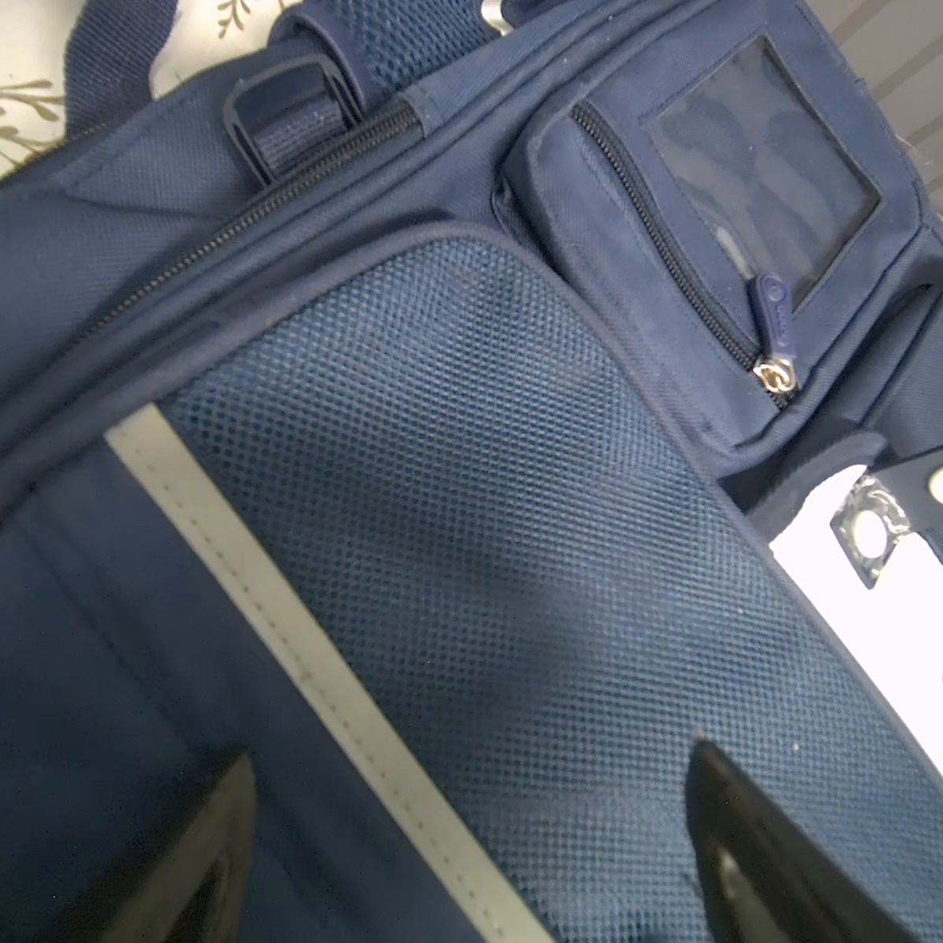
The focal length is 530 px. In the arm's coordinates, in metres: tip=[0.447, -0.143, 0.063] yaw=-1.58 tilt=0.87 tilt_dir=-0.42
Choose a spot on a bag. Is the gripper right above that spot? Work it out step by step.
Bag: at (463, 427)
Spot straight below the gripper: (460, 775)
Offset right in the picture ≈ 0.000 m
Offset up in the picture ≈ 0.063 m
Picture right, in the arm's axes = (cos(yaw), sin(yaw)) = (cos(-1.58), sin(-1.58)) = (-0.009, -1.000)
Picture up, in the arm's axes = (-sin(yaw), cos(yaw)) = (1.000, -0.009)
Move = offset right × picture right + offset up × picture up = 0.000 × (-0.009, -1.000) + 0.063 × (1.000, -0.009) = (0.063, -0.001) m
Goal = tip + move = (0.447, -0.143) + (0.063, -0.001) = (0.510, -0.144) m
Distance to move = √(0.063² + (-0.001)²) = 0.063 m
Lined up (within 0.02 m)? 0.063 ≥ 0.02, so no
